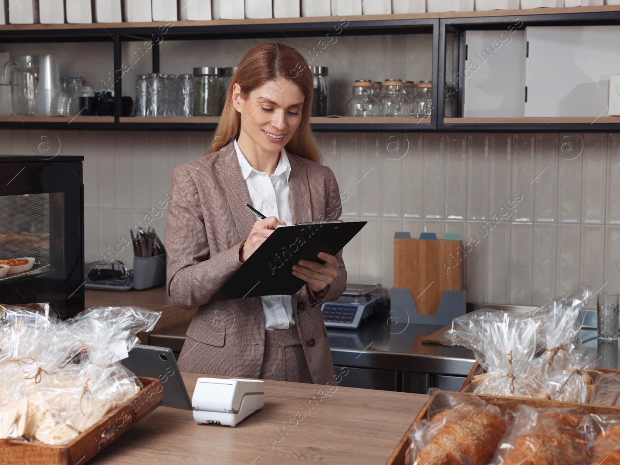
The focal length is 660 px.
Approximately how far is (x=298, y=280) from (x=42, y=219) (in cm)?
66

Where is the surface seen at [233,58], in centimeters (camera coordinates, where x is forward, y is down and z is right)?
(284, -75, -33)

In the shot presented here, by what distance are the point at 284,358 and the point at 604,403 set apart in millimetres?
800

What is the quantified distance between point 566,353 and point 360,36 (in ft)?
6.02

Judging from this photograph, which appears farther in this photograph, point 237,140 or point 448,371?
point 448,371

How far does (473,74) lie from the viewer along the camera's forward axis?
235 centimetres

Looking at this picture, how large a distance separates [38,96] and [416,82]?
1.59 meters

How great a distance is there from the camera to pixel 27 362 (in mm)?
996

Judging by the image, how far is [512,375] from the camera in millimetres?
1083

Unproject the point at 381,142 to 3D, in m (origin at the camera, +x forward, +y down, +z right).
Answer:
(2.71, -0.37, 0.29)

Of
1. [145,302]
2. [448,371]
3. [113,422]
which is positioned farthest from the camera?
[145,302]

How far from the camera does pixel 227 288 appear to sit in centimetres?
144

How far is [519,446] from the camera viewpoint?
77 cm

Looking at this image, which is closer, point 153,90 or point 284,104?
point 284,104

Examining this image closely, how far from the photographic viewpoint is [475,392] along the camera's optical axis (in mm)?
1067

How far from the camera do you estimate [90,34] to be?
2.66 metres

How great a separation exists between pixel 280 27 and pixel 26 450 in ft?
6.20

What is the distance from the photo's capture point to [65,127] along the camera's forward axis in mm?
2709

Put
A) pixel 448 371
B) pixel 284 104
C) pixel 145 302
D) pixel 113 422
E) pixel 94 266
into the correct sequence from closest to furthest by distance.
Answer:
pixel 113 422 < pixel 284 104 < pixel 448 371 < pixel 145 302 < pixel 94 266

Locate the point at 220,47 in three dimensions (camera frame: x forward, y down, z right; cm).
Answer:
(285, -80, -39)

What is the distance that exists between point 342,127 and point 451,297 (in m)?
0.75

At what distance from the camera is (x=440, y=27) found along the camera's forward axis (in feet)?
7.55

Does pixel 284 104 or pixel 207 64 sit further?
pixel 207 64
